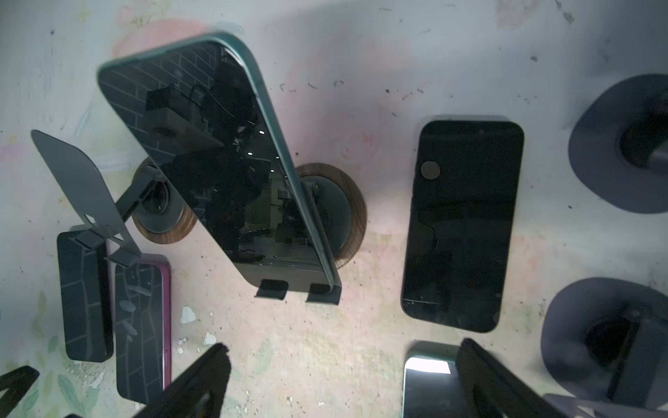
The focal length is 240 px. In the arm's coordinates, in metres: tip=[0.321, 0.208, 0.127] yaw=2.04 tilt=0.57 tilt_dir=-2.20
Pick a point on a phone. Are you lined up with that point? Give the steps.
Phone: at (186, 93)
Spot straight below the gripper: (374, 284)
Error right in the image ≈ -0.053 m
Error up in the image ≈ 0.096 m
Image right, in the arm's axes = (cos(yaw), sin(yaw)) = (cos(2.04), sin(2.04)) = (-0.452, 0.892)
Image up, in the arm's axes = (-sin(yaw), cos(yaw)) = (-0.892, -0.452)
Move = error right × image right + error up × image up = -0.053 × (-0.452, 0.892) + 0.096 × (-0.892, -0.452) = (-0.062, -0.091) m
New position = tip + move = (0.321, 0.208) + (-0.062, -0.091) = (0.259, 0.117) m
Distance to move = √((-0.062)² + (-0.091)²) = 0.110 m
Lined up (within 0.02 m)? 0.110 ≥ 0.02, so no
